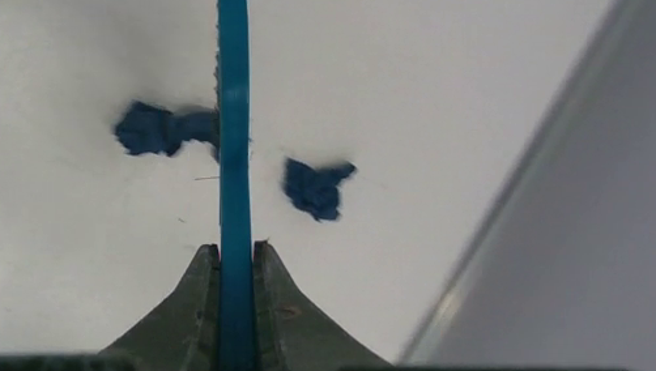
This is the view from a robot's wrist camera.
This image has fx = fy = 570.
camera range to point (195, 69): 35.4 cm
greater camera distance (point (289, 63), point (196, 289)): point (289, 63)
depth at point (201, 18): 34.9 cm
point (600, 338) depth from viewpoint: 42.8 cm
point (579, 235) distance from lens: 46.3 cm
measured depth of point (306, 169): 39.8 cm
